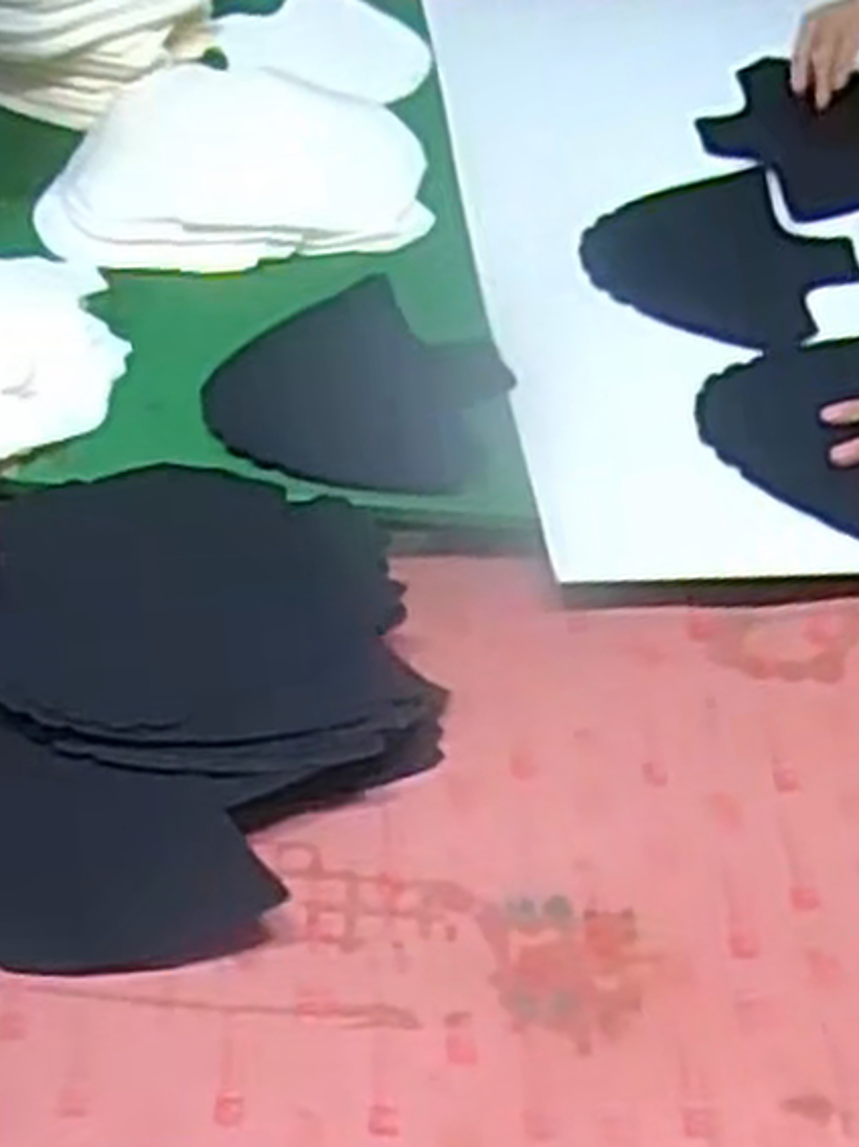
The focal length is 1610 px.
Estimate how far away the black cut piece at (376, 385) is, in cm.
101.8
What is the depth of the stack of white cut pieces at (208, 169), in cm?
118.8
